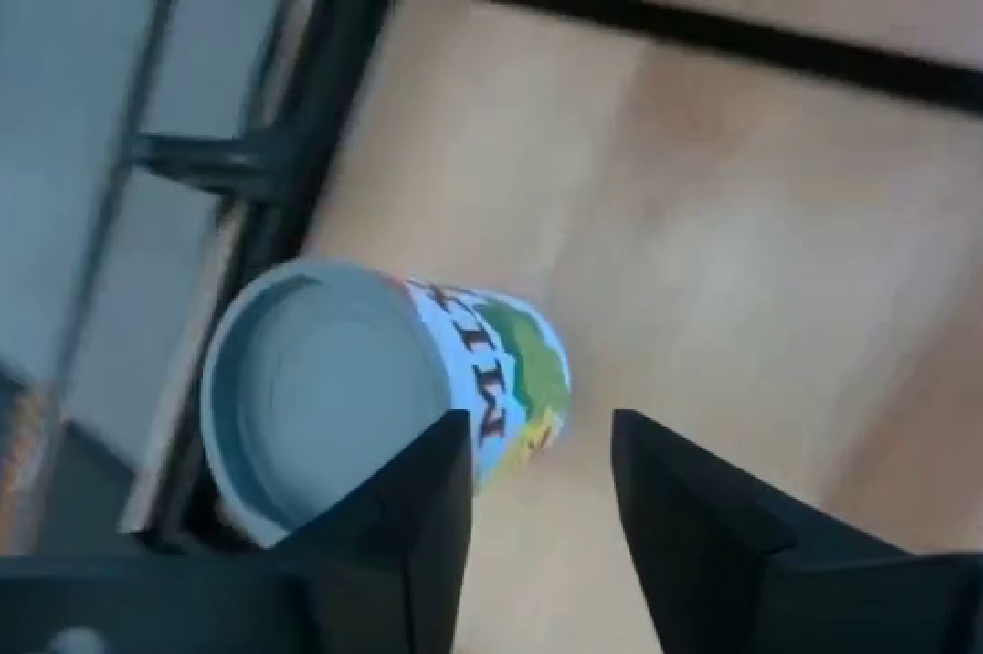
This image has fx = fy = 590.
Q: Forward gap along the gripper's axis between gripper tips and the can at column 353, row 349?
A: approximately 2.6 centimeters
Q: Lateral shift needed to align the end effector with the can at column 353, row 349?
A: left by 4.0 centimeters
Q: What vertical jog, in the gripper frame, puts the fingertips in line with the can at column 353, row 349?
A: up by 0.7 centimeters
